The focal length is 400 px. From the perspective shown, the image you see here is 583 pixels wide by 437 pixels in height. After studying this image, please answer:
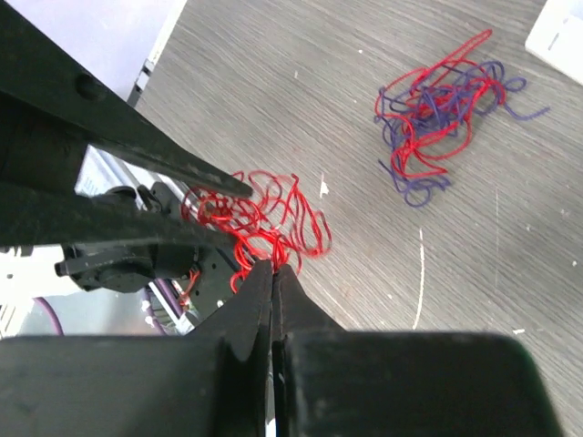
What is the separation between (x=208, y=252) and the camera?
433 mm

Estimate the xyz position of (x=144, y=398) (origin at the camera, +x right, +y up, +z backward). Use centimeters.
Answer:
(-1.2, -1.4, -3.0)

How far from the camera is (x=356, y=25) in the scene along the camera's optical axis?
362 mm

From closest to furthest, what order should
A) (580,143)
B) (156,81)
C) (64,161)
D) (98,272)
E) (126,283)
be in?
1. (64,161)
2. (580,143)
3. (98,272)
4. (126,283)
5. (156,81)

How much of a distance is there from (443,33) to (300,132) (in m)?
0.15

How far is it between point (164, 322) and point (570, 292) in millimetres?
409

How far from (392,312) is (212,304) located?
0.648 feet

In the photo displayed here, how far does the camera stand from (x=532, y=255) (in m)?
0.27

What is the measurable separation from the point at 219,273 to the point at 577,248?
0.31 m

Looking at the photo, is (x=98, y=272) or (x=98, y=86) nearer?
(x=98, y=86)

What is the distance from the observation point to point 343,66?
367 mm

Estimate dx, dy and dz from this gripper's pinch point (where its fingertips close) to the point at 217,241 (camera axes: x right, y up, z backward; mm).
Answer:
(-24, 10, -17)

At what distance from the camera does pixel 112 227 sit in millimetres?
134

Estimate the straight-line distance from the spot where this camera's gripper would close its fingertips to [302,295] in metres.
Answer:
0.04

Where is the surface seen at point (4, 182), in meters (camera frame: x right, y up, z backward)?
(-0.079, 0.010, -0.106)

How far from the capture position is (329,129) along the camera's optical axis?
0.37 metres

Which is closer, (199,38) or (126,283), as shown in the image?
(126,283)

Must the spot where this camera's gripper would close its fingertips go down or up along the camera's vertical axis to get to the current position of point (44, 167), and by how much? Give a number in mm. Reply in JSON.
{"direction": "up", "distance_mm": 36}

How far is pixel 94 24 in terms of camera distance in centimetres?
53.3

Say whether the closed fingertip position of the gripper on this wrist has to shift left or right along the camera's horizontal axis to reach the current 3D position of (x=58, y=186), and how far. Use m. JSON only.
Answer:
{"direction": "left", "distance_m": 0.071}

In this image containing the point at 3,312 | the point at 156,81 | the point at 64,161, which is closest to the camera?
the point at 64,161

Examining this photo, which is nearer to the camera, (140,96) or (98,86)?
(98,86)

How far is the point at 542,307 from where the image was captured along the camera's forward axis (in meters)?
0.27

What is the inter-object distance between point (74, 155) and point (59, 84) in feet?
0.09

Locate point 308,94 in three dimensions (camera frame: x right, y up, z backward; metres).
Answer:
(0.016, 0.121, -0.386)

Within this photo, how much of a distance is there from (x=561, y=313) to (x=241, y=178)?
0.30 m

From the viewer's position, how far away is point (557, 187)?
0.27 meters
